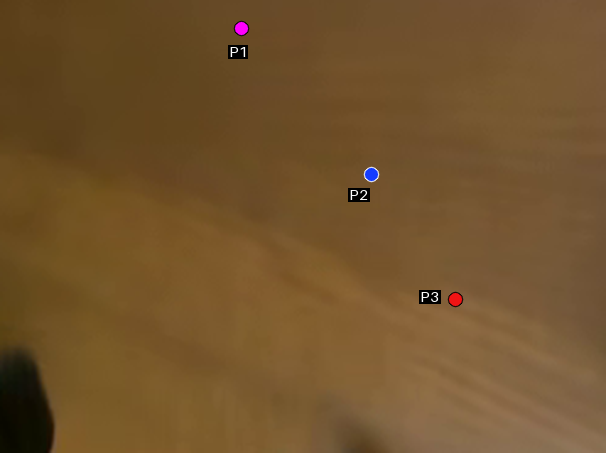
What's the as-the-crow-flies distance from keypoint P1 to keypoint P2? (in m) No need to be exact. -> about 0.17 metres
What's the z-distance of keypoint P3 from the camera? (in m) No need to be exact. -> about 0.43 metres
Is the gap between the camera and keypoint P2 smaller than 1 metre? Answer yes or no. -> yes
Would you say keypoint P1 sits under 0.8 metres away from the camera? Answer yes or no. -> yes
